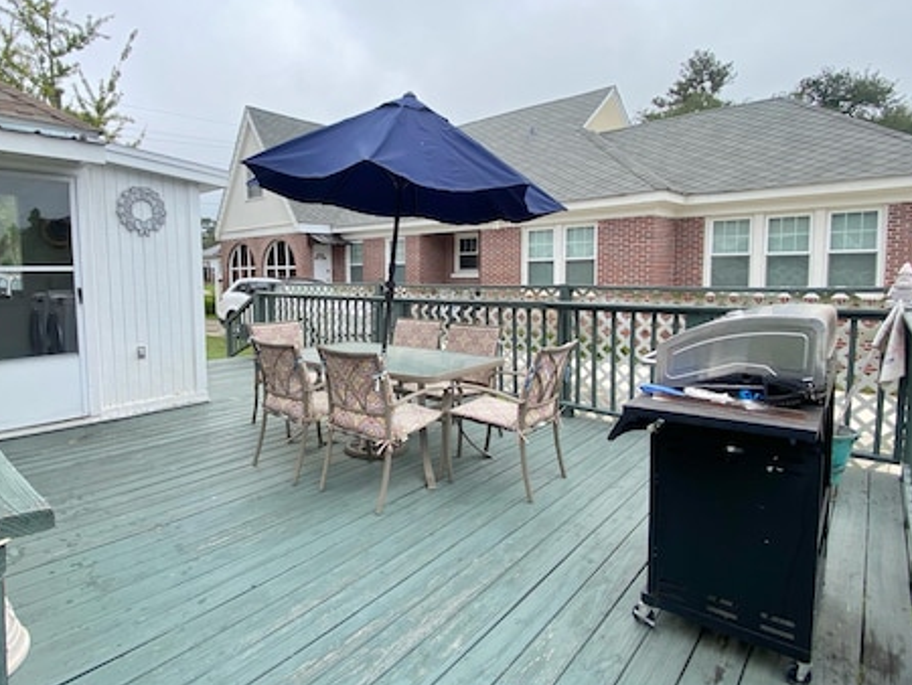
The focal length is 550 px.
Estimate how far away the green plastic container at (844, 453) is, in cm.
283.5
